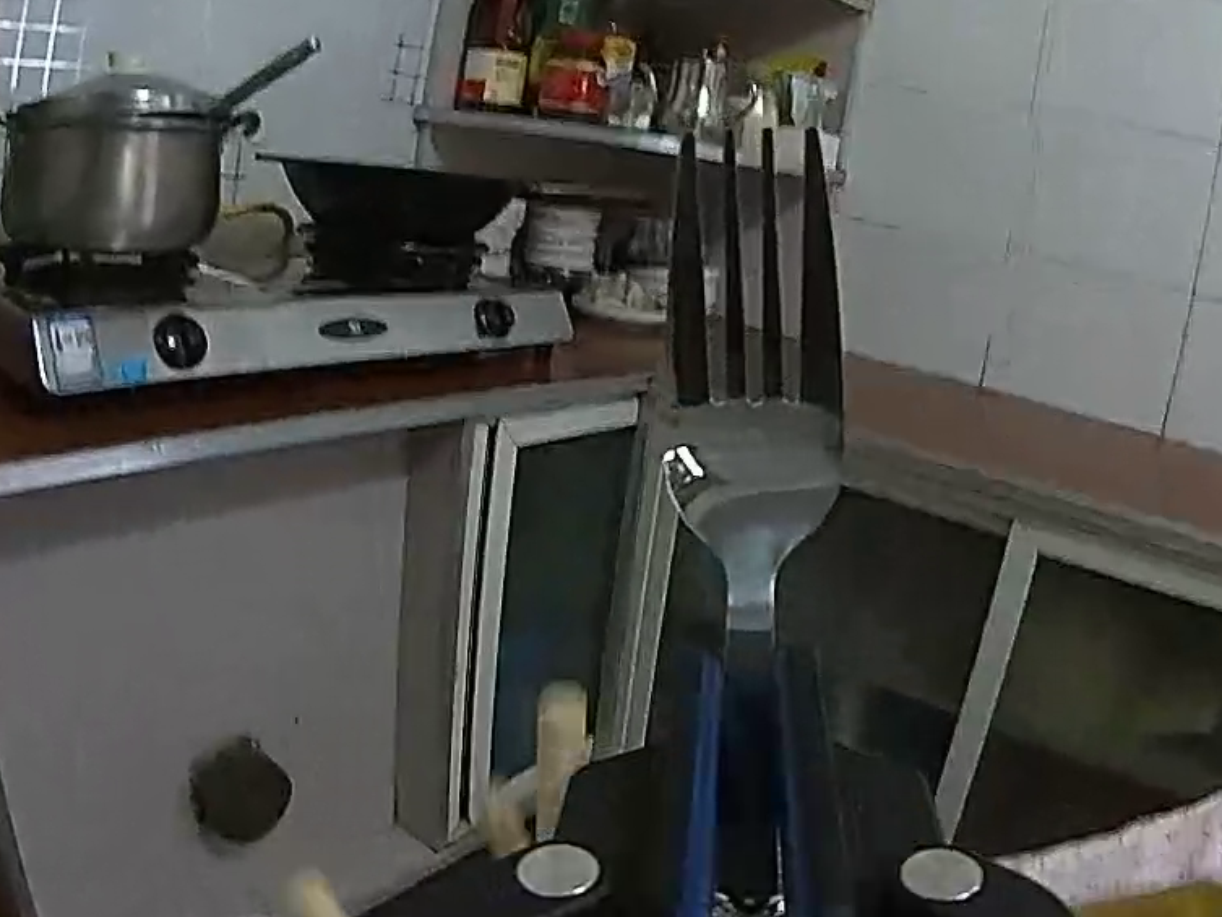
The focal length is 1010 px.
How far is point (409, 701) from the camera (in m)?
1.169
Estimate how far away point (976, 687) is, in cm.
114.2
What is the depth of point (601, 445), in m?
1.292
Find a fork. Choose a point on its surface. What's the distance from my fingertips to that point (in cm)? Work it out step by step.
Where the fingertips would meet: pixel (742, 697), depth ≈ 13.1 cm
Fork: pixel (758, 458), depth ≈ 13.1 cm
Ahead = object depth − fingertip depth = 13.1 − 13.1 = 0.0 cm
Right of the fingertips ≈ 0.2 cm
Down from the fingertips ≈ -3.2 cm
Straight-line distance = √(ahead² + right² + down²) = √(0.0² + 0.2² + (-3.2)²) = 3.2 cm
